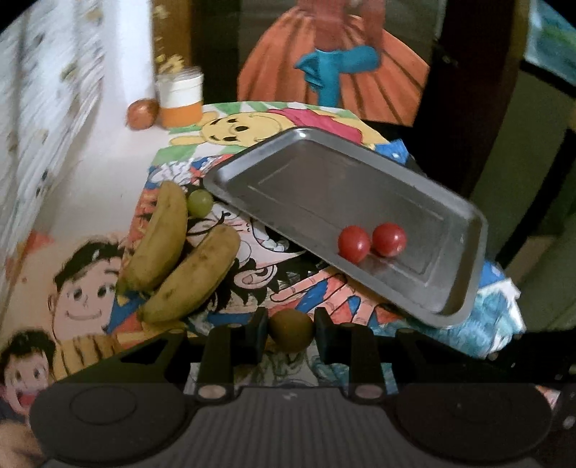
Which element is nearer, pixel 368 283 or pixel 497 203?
pixel 368 283

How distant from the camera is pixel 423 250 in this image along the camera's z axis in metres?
0.233

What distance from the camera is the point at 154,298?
0.155m

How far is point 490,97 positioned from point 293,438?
900mm

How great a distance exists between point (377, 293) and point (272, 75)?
0.679 metres

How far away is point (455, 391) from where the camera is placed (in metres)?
0.048

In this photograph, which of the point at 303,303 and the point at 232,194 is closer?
the point at 303,303

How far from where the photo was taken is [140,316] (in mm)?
153

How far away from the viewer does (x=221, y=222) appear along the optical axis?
0.794 feet

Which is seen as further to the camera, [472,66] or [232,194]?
[472,66]

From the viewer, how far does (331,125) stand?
0.443 metres

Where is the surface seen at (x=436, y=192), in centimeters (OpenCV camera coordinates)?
(18.1, -7.1, 28.9)

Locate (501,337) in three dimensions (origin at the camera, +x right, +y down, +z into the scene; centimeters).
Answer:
(18.0, 7.4, 16.5)

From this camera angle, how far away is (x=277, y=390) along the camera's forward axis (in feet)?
0.188

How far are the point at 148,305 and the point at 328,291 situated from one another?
5.08 inches

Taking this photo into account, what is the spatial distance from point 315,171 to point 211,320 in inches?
8.43

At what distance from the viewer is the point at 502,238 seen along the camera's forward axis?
2.021 ft

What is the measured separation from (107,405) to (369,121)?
89.5 centimetres

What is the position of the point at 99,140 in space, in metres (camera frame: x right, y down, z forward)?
(-0.312, -0.179, 0.327)

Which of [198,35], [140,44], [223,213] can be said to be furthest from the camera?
[198,35]

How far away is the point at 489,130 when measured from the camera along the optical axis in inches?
22.38

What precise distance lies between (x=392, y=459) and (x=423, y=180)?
12.81 inches

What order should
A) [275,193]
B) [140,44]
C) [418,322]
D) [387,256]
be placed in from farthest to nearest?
[140,44], [275,193], [387,256], [418,322]
